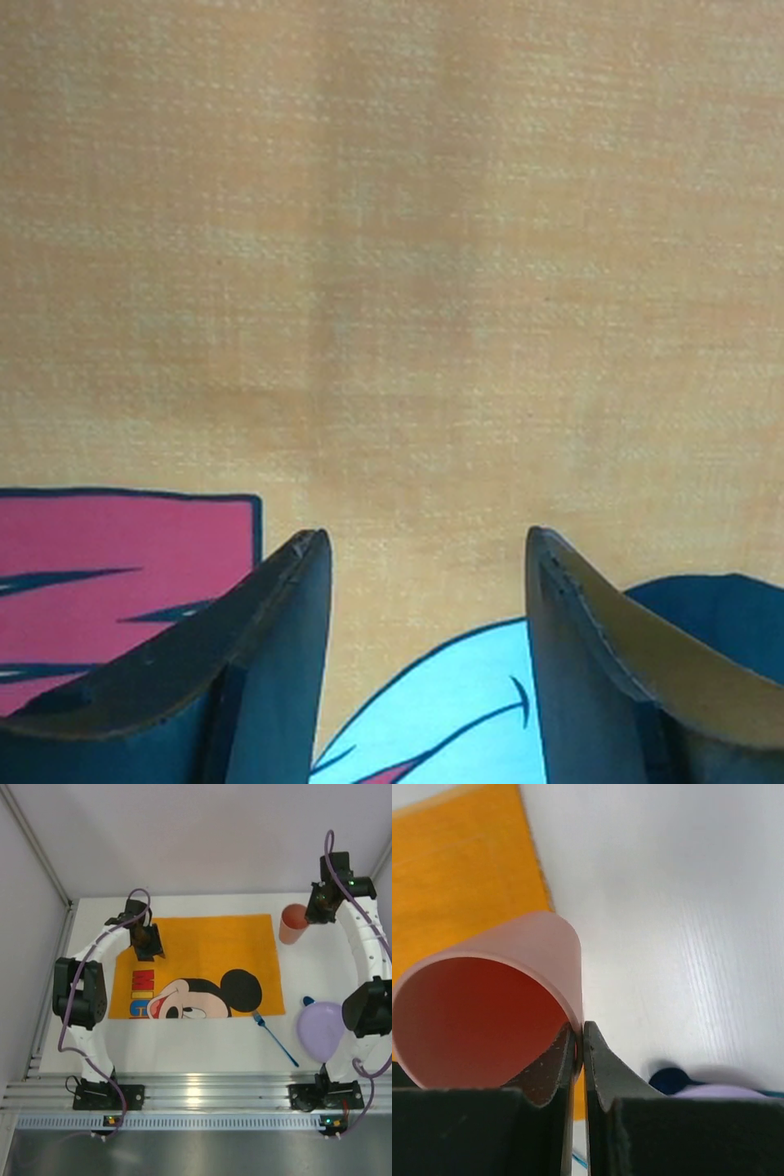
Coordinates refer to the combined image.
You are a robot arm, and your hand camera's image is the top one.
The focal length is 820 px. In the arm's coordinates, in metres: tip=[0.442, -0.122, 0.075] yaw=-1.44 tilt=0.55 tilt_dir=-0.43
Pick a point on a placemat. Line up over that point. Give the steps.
Placemat: at (368, 255)
Where the gripper would land: (361, 442)
Error right in the image ≈ 0.003 m
Error up in the image ≈ 0.044 m
Image right, in the arm's axes = (cos(yaw), sin(yaw)) = (cos(-1.44), sin(-1.44)) = (0.130, -0.991)
Image up, in the arm's axes = (-sin(yaw), cos(yaw)) = (0.991, 0.130)
Move = error right × image right + error up × image up = 0.003 × (0.130, -0.991) + 0.044 × (0.991, 0.130) = (0.044, 0.003) m
Target = tip + move = (0.442, -0.122) + (0.044, 0.003) = (0.486, -0.119) m
Length of the move = √(0.044² + 0.003²) = 0.044 m
Lined up to begin with (within 0.02 m)? 0.044 ≥ 0.02, so no
